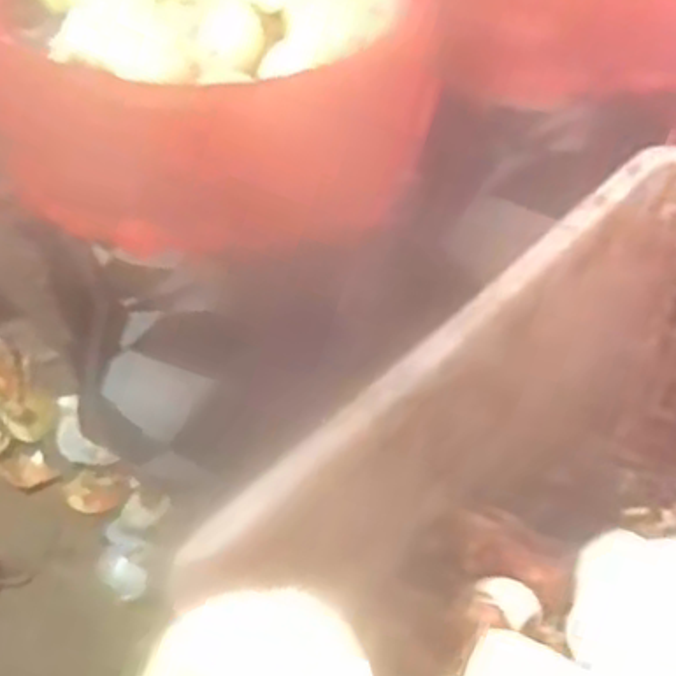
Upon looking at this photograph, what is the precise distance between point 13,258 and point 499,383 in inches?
26.31

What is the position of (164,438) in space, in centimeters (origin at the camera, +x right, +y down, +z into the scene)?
(-14.8, 8.6, 93.5)

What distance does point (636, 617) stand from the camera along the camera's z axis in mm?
380

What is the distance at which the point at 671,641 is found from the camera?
1.232 ft

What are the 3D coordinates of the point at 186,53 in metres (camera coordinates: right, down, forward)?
(-0.096, -0.175, 0.726)

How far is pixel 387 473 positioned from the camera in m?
0.682

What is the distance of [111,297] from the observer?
0.836m

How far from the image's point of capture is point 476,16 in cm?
92.1

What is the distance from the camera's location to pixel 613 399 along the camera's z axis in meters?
0.936

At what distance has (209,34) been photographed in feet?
2.440

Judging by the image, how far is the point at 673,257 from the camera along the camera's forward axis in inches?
33.63

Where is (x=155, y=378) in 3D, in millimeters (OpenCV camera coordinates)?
(-150, 34, 906)

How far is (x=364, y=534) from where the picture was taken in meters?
0.701
